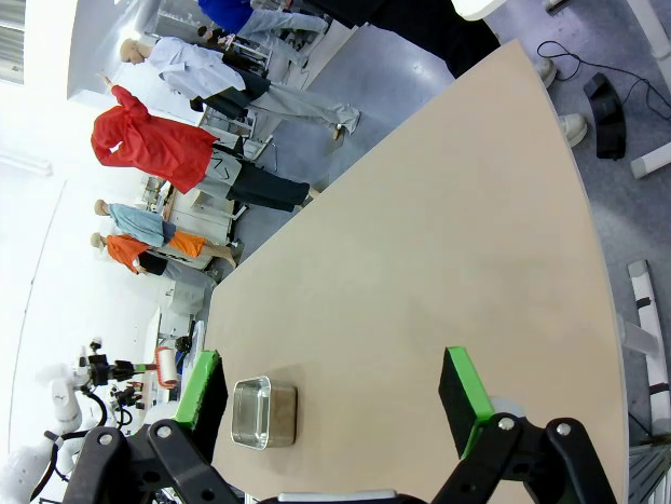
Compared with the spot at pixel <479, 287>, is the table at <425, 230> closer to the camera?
no
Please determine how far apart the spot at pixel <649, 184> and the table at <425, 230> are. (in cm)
95.4 centimeters
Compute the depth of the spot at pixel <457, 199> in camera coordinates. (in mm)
443 millimeters
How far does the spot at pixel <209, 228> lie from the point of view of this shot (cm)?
459.6 centimeters
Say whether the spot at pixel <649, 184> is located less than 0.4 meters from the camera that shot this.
no
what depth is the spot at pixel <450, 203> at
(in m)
0.453 meters
